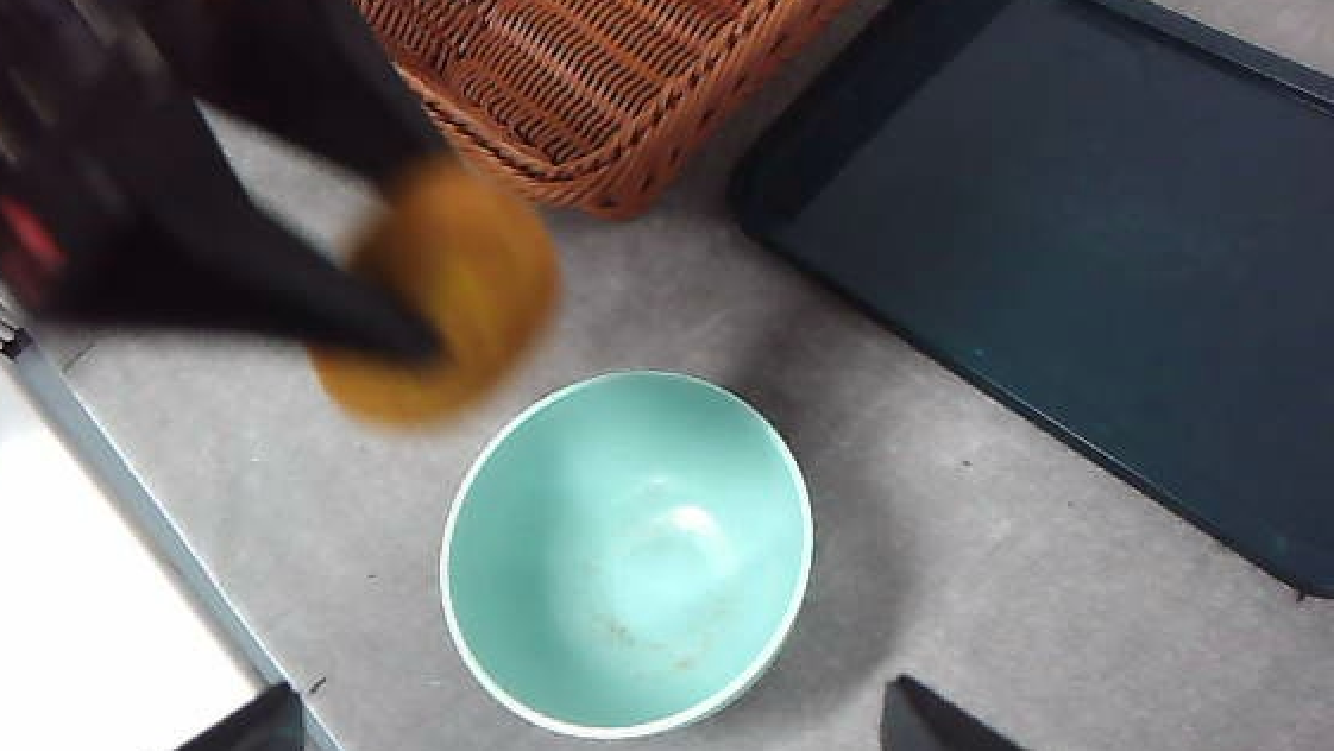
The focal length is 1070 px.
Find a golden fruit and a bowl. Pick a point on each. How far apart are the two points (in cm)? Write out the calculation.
Golden fruit: at (436, 298), depth ≈ 21.8 cm
Bowl: at (624, 554), depth ≈ 38.5 cm
Offset across the image ≈ 8.0 cm
Depth offset = 38.5 − 21.8 = 16.7 cm
Distance = √(offset across the image² + depth offset²) = √(8.0² + 16.7²) = 18.5 cm
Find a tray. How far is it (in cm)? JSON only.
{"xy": [1073, 224], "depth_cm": 38.5}
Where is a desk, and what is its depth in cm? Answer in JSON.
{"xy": [957, 678], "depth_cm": 34.0}
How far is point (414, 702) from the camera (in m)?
0.392
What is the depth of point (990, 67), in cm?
42.2
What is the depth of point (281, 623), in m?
0.421
